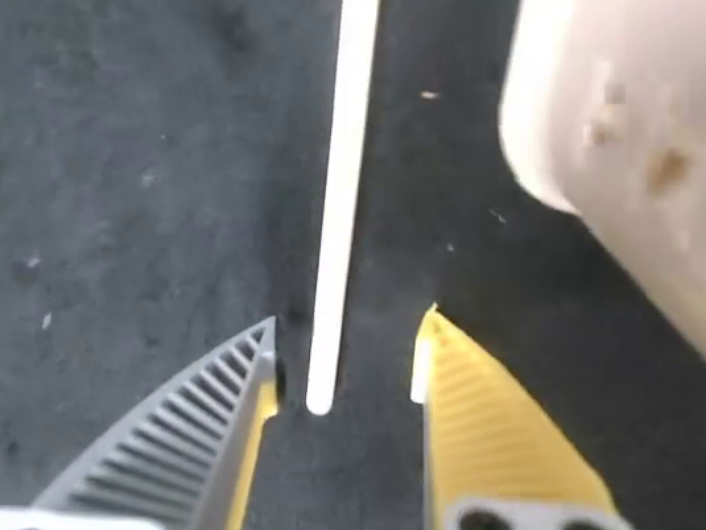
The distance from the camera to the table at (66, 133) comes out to one hundred eleven millimetres.
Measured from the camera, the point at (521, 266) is one hundred twenty-eight millimetres away.
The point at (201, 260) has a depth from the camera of one hundred twenty-three millimetres.
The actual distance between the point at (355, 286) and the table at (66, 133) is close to sixty-five millimetres.
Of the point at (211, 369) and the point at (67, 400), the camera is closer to the point at (211, 369).
